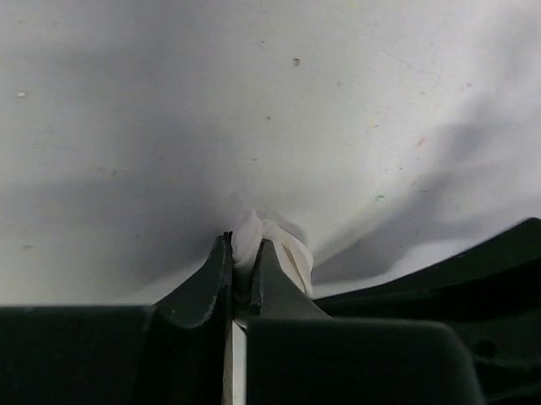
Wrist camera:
**Question:** Quick one: depth of the point at x=60, y=327 in m? Leave out the unit.
**Answer:** 0.032

**Question:** Seen from the camera, which is farther off, the point at x=536, y=259 or the point at x=538, y=3?
**Answer:** point at x=538, y=3

**Question:** what is distance of the point at x=212, y=269 to the camera
[m] Leave out the unit.
**Answer:** 0.105

**Question:** Depth to the point at x=303, y=69, please. [m] Leave out the unit.
**Answer:** 0.136

**Question:** For my depth test, please say which of the point at x=511, y=102 and the point at x=165, y=259 is the farther object.
**Answer:** point at x=511, y=102

